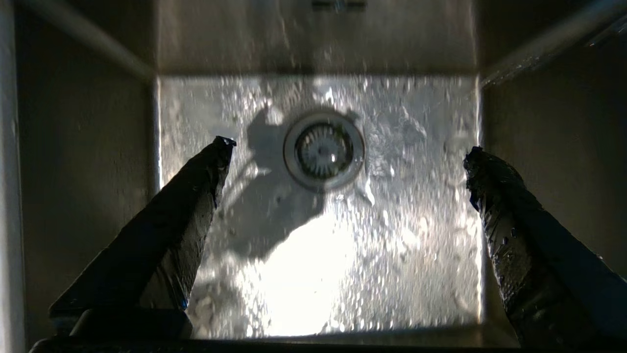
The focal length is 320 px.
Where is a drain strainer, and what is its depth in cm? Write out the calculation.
Pixel: (323, 147)
Edge pixels: (287, 168), (358, 132)
Apparent size = √((358 − 287)² + (168 − 132)²) = 80 px
Real size ≈ 11.5 cm
Distance = focal length × real size ÷ apparent size = 320 × 11.5 ÷ 80 = 46.0 cm
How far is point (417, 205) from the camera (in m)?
0.461
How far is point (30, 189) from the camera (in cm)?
25.7
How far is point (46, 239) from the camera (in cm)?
27.2
